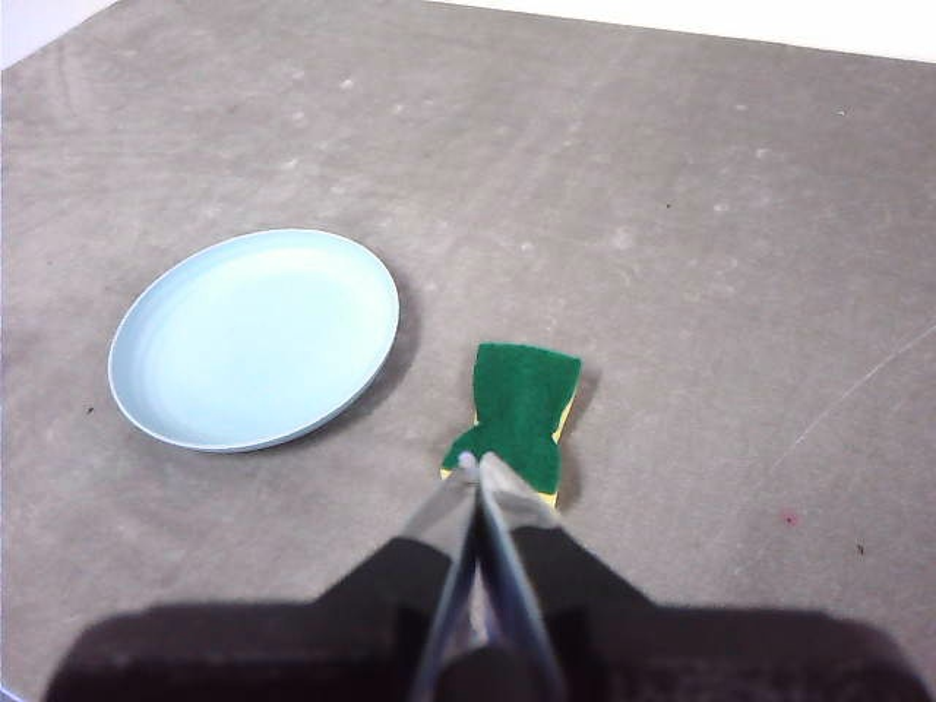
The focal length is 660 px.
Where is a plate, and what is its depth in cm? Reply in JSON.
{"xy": [268, 329], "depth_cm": 48.8}
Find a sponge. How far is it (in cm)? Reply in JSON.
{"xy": [524, 383], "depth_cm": 40.2}
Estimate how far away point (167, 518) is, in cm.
40.5
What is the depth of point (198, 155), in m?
0.65
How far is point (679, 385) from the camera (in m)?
0.43
